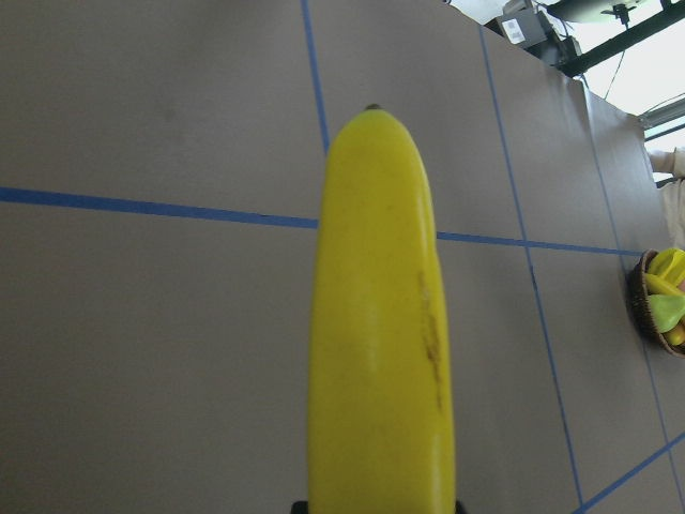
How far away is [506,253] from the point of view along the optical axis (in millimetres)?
690

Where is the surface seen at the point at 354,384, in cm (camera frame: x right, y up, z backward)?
(0.3, -3.0, -12.0)

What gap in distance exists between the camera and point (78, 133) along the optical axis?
36.1 centimetres

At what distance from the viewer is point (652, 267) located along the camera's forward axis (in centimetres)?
96.4

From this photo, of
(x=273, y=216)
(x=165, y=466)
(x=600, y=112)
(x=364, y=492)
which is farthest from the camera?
(x=600, y=112)

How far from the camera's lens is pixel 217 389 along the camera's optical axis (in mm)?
384

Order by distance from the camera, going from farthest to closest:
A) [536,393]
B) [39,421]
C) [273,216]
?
[536,393]
[273,216]
[39,421]

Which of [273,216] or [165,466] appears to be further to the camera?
[273,216]

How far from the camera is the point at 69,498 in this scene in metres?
0.308

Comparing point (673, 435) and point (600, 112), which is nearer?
point (673, 435)

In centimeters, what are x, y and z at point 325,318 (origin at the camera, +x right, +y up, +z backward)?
(-0.4, -1.6, -13.1)

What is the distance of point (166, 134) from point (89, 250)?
116 millimetres

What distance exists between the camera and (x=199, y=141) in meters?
0.423

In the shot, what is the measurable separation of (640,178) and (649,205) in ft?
0.207

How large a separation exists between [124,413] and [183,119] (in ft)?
0.779

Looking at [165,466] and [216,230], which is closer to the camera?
[165,466]

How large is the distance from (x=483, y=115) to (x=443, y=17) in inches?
6.03

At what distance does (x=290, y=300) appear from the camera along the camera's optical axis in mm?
445

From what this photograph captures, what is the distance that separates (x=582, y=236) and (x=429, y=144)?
393mm

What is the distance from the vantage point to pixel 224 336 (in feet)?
1.304

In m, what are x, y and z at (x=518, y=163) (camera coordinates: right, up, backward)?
(0.273, 0.149, -0.772)

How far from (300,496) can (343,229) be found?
34.0 cm

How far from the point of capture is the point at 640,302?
92.3 centimetres
